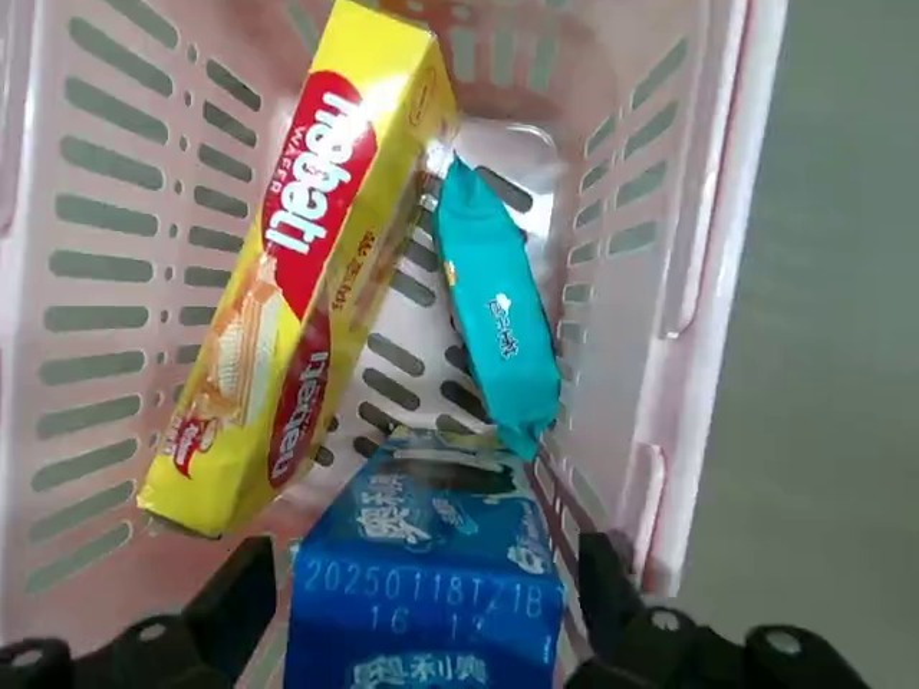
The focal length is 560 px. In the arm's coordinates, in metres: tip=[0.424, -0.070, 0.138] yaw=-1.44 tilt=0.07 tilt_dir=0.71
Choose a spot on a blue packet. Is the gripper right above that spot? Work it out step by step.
Blue packet: at (428, 584)
Going straight down, the gripper lands at: (430, 541)
Offset right in the picture ≈ 0.003 m
Offset up in the picture ≈ 0.007 m (measured parallel to the ground, though from here the point appears below the landing spot)
Picture right, in the arm's axes = (cos(yaw), sin(yaw)) = (cos(-1.44), sin(-1.44)) = (0.130, -0.991)
Picture up, in the arm's axes = (-sin(yaw), cos(yaw)) = (0.991, 0.130)
Move = offset right * picture right + offset up * picture up = 0.003 * (0.130, -0.991) + 0.007 * (0.991, 0.130) = (0.007, -0.002) m
Target = tip + move = (0.424, -0.070) + (0.007, -0.002) = (0.431, -0.072) m
Length of the move = sqrt(0.007^2 + (-0.002)^2) = 0.007 m
Lined up (within 0.02 m)? 0.007 < 0.02, so yes
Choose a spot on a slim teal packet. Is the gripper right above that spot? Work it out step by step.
Slim teal packet: at (503, 323)
Going straight down, the gripper lands at: (430, 541)
Offset right in the picture ≈ 0.024 m
Offset up in the picture ≈ 0.059 m
Picture right, in the arm's axes = (cos(yaw), sin(yaw)) = (cos(-1.44), sin(-1.44)) = (0.130, -0.991)
Picture up, in the arm's axes = (-sin(yaw), cos(yaw)) = (0.991, 0.130)
Move = offset right * picture right + offset up * picture up = 0.024 * (0.130, -0.991) + 0.059 * (0.991, 0.130) = (0.062, -0.016) m
Target = tip + move = (0.424, -0.070) + (0.062, -0.016) = (0.486, -0.086) m
Length of the move = sqrt(0.062^2 + (-0.016)^2) = 0.064 m
Lined up (within 0.02 m)? 0.064 >= 0.02, so no
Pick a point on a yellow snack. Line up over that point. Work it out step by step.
Yellow snack: at (297, 307)
Going straight down, the gripper lands at: (430, 541)
Offset right in the picture ≈ -0.050 m
Offset up in the picture ≈ 0.066 m
Picture right, in the arm's axes = (cos(yaw), sin(yaw)) = (cos(-1.44), sin(-1.44)) = (0.130, -0.991)
Picture up, in the arm's axes = (-sin(yaw), cos(yaw)) = (0.991, 0.130)
Move = offset right * picture right + offset up * picture up = -0.050 * (0.130, -0.991) + 0.066 * (0.991, 0.130) = (0.059, 0.058) m
Target = tip + move = (0.424, -0.070) + (0.059, 0.058) = (0.483, -0.012) m
Length of the move = sqrt(0.059^2 + 0.058^2) = 0.083 m
Lined up to begin with (within 0.02 m)? 0.083 >= 0.02, so no
